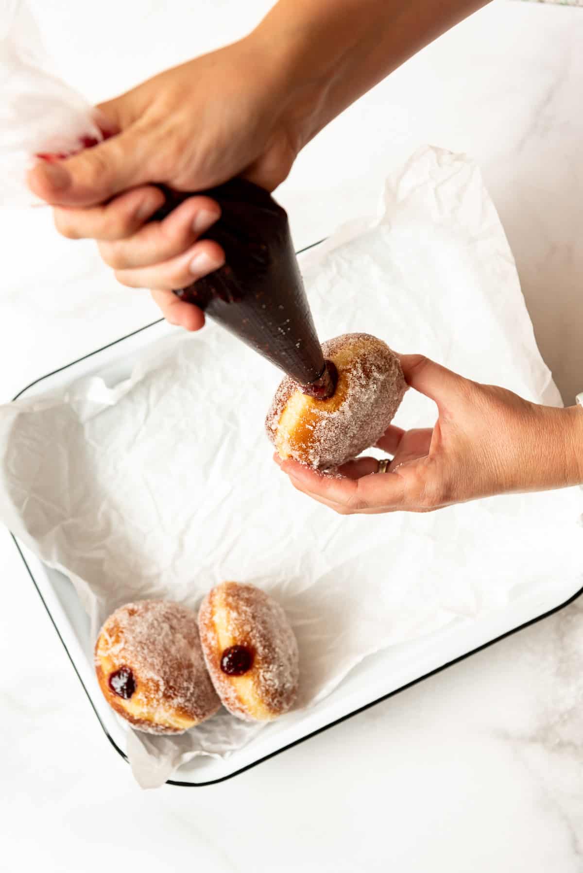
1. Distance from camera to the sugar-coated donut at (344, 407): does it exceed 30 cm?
Yes
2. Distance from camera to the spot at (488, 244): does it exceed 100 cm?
No
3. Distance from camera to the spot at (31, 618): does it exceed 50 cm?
Yes
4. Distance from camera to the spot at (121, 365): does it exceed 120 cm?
No
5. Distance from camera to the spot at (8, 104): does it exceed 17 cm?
Yes
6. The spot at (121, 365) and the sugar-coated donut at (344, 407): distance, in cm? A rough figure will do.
Roughly 23 cm.
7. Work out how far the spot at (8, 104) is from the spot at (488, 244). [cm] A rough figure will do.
~47 cm
